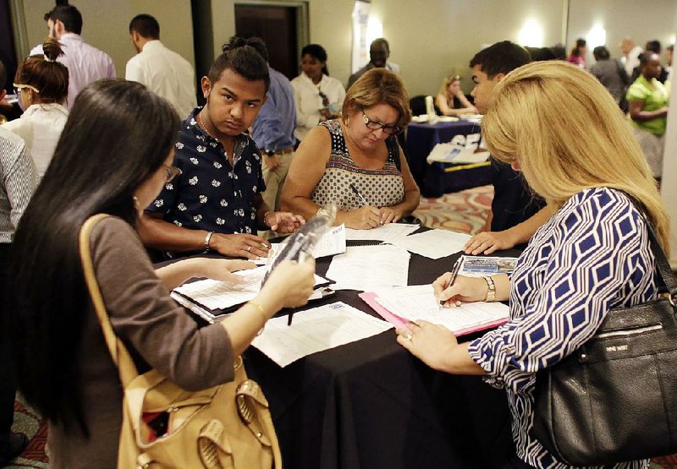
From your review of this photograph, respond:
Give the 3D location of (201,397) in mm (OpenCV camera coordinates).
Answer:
(-232, 277, 1033)

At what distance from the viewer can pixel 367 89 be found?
2449 millimetres

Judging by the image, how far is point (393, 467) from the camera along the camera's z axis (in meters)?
1.33

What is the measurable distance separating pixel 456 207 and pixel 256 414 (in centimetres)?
523

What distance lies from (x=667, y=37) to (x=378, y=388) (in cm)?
1572

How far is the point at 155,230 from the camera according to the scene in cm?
196

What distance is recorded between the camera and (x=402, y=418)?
1335mm

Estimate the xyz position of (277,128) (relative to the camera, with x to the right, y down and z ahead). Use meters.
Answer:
(-0.46, -0.80, 4.59)

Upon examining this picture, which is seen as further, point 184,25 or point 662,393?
point 184,25

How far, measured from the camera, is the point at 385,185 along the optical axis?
8.44 feet

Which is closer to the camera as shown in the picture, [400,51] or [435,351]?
[435,351]

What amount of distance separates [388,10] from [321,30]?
5.03ft

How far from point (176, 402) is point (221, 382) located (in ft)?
0.27

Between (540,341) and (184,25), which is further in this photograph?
(184,25)

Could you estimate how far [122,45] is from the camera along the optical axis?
22.4 ft

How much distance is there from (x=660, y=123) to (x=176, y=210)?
453 cm

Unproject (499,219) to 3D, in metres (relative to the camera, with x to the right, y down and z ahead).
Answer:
(0.64, -0.06, 2.41)

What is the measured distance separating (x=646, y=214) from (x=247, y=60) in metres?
1.34

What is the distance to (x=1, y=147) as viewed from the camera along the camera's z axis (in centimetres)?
208

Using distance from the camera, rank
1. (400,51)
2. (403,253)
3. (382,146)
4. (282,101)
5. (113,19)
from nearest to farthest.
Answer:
1. (403,253)
2. (382,146)
3. (282,101)
4. (113,19)
5. (400,51)

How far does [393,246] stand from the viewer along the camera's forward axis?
6.84 feet

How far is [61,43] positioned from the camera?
4.26 metres

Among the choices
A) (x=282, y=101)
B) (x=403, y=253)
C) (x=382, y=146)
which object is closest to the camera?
(x=403, y=253)
